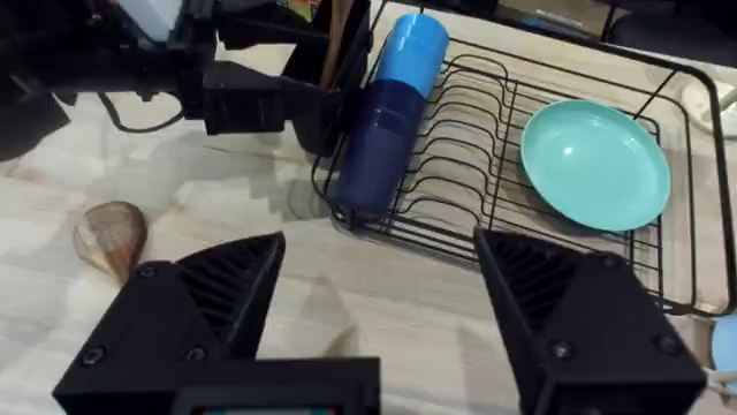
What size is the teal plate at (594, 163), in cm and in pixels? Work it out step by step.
Physical size ≈ 17.6 cm
Opposite edges: (530, 121), (663, 210)
Size in pixels = √((663 − 530)² + (210 − 121)²) = 160 px
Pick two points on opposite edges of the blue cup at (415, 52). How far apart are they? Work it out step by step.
Physical size ≈ 7.0 cm
Opposite edges: (385, 41), (442, 62)
Size in pixels = √((442 − 385)² + (62 − 41)²) = 61 px
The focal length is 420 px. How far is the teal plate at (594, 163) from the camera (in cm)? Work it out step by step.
Depth = focal length × physical size / size in pixels = 420 × 17.6 / 160 = 46.2 cm
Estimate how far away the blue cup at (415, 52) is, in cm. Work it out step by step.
Depth = focal length × physical size / size in pixels = 420 × 7.0 / 61 = 48.2 cm
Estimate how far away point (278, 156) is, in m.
0.509
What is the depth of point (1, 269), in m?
0.430
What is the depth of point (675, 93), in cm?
59.6
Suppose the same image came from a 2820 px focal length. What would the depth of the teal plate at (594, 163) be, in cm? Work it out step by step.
Depth = focal length × physical size / size in pixels = 2820 × 17.6 / 160 = 310.2 cm
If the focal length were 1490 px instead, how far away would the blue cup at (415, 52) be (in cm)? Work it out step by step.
Depth = focal length × physical size / size in pixels = 1490 × 7.0 / 61 = 171.0 cm
